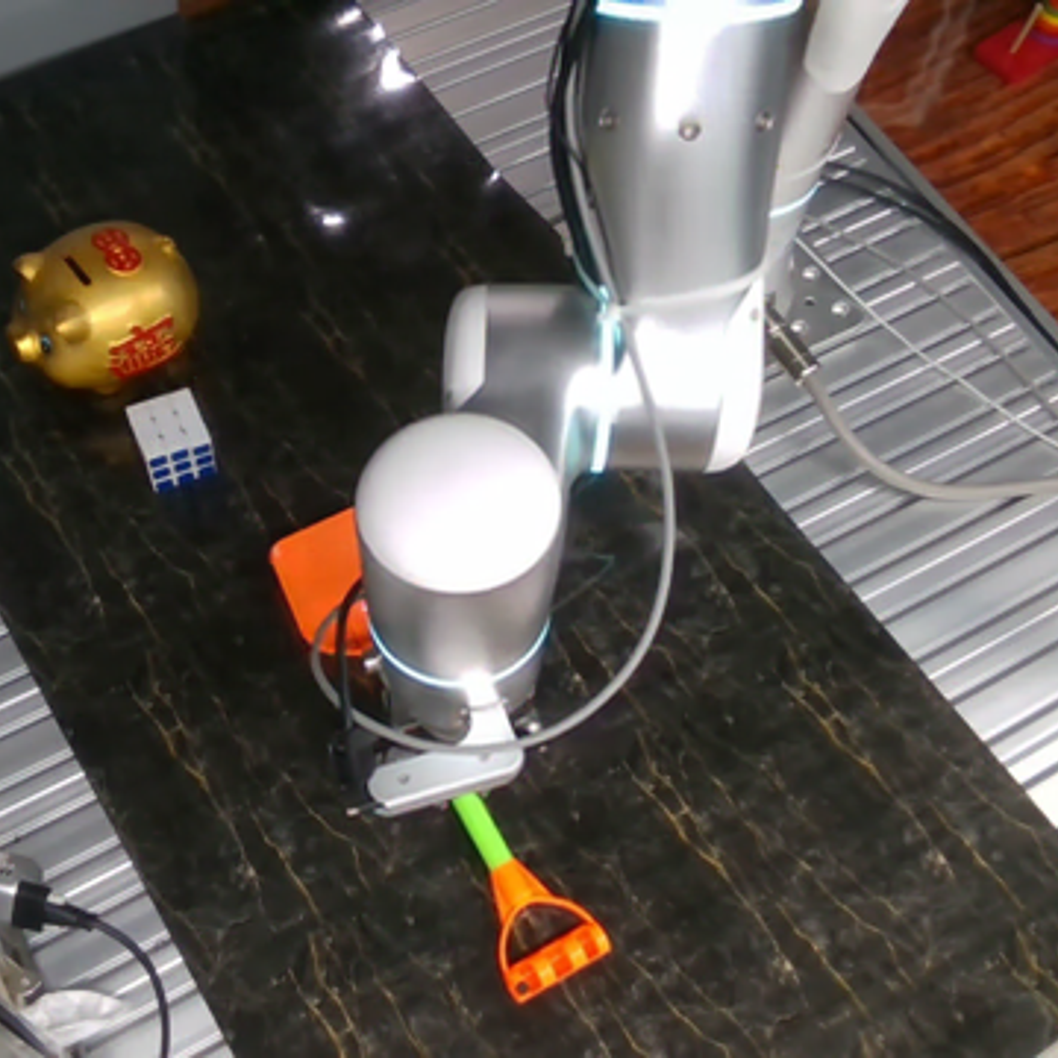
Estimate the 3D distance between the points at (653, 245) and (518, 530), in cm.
16.8
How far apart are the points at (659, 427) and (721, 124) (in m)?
0.153
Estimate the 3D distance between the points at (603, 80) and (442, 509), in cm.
21.7
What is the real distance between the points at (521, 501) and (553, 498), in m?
0.017
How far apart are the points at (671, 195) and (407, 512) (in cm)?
20.1
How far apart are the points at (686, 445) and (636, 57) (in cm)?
19.6
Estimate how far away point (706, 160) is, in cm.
62.4
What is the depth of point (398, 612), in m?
0.650
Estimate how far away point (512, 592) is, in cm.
62.3
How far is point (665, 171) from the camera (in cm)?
62.8
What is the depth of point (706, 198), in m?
0.635
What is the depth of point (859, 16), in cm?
89.0
